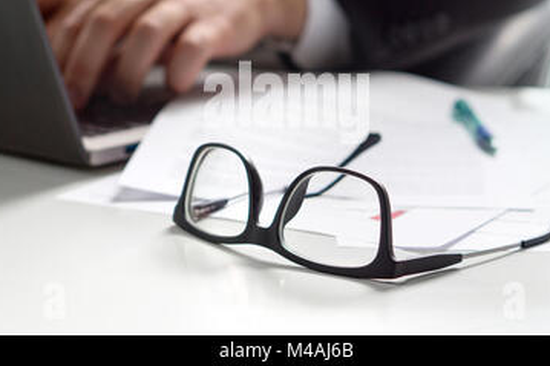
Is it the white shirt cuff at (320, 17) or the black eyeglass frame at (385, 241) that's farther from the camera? The white shirt cuff
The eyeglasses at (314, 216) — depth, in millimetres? 519 mm
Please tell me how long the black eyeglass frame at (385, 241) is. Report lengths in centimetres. 14.7 cm
